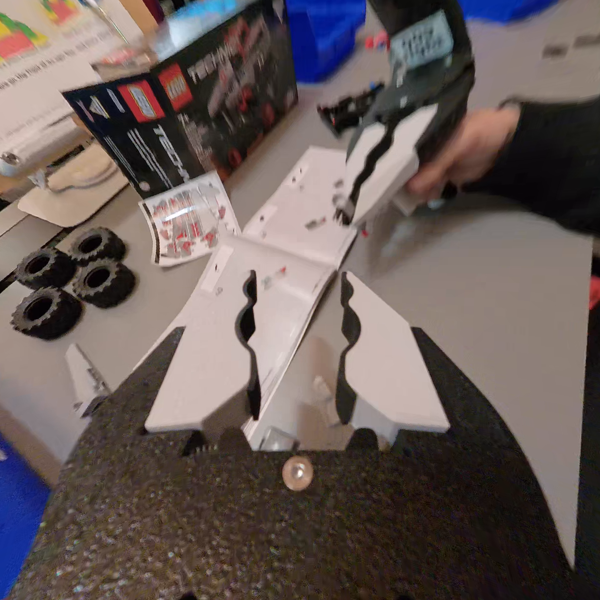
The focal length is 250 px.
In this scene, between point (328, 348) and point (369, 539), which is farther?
point (328, 348)

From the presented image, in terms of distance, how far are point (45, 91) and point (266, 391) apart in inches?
15.90

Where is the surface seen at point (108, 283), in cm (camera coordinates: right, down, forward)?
(-20.2, -1.7, 26.6)

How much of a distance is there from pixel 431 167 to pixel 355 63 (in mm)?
471

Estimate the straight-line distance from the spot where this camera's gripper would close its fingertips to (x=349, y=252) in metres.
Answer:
0.137

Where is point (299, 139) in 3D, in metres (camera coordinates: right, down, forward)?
(0.000, -0.251, 0.394)

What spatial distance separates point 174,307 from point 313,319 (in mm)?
151

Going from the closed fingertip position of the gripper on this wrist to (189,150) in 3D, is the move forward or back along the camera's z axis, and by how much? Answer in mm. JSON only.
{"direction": "forward", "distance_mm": 149}

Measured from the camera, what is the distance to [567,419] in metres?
0.175

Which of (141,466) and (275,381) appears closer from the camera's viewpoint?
(141,466)

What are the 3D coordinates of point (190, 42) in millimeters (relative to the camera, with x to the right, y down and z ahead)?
(-113, -265, 260)

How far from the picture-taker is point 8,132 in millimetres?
264

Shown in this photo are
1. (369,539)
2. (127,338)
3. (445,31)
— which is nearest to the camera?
(369,539)

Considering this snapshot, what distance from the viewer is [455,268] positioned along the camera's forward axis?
24.5 cm

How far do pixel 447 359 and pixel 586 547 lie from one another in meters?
0.201

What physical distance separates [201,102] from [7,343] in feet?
1.139

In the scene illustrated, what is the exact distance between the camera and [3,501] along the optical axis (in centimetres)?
16.2

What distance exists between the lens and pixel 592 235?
242 millimetres

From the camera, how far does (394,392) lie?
0.071 meters

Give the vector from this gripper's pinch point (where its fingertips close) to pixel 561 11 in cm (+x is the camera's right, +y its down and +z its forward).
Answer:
(51.3, -55.3, 34.1)

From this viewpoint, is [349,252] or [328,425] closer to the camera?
[328,425]

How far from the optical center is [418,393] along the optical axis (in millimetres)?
70

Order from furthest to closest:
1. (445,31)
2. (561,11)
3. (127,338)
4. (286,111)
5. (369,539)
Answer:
(561,11)
(286,111)
(127,338)
(445,31)
(369,539)

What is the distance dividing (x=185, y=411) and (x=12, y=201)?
209.0cm

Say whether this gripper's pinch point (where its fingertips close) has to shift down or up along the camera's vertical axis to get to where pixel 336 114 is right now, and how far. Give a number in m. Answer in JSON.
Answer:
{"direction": "up", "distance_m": 0.276}

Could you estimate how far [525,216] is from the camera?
26.4 centimetres

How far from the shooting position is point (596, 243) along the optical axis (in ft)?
0.924
